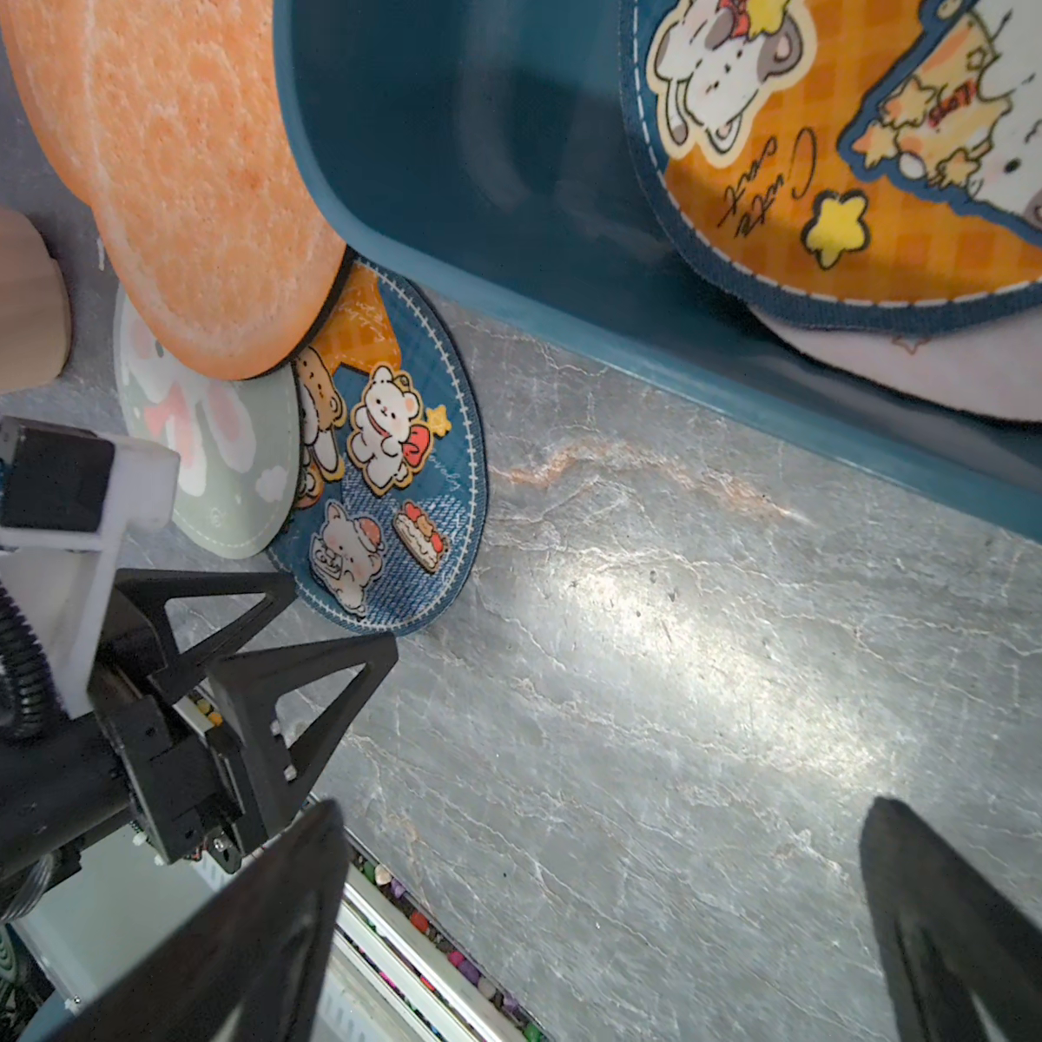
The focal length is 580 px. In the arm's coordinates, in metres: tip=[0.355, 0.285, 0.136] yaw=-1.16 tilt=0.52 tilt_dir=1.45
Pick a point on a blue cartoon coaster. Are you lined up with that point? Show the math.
Blue cartoon coaster: pixel (380, 537)
Going straight down, the gripper lands at: (756, 597)
Error right in the image ≈ -0.179 m
Error up in the image ≈ -0.001 m
Image right, in the arm's axes = (cos(yaw), sin(yaw)) = (cos(-1.16), sin(-1.16)) = (0.399, -0.917)
Image up, in the arm's axes = (-sin(yaw), cos(yaw)) = (0.917, 0.399)
Move = error right * image right + error up * image up = -0.179 * (0.399, -0.917) + (-0.001) * (0.917, 0.399) = (-0.072, 0.164) m
Target = tip + move = (0.355, 0.285) + (-0.072, 0.164) = (0.283, 0.449) m
Distance to move = sqrt((-0.072)^2 + 0.164^2) = 0.179 m
Lined up (within 0.02 m)? 0.179 >= 0.02, so no
